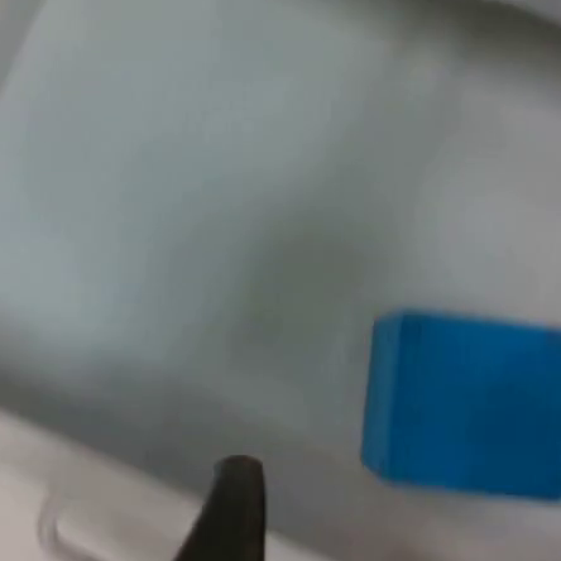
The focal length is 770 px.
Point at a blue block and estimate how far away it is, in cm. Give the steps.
Position in the image: (471, 404)
Opposite edges: (461, 491), (479, 318)
Span in pixels = sqrt((479 - 461)^2 + (491 - 318)^2) = 174 px
Actual span ≈ 5.0 cm
Distance = focal length * actual span / span in pixels = 770 * 5.0 / 174 = 22.1 cm
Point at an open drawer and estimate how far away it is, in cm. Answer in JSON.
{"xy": [133, 206], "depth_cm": 28.2}
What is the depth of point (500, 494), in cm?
21.7
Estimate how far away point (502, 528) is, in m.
0.260
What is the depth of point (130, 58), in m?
0.291
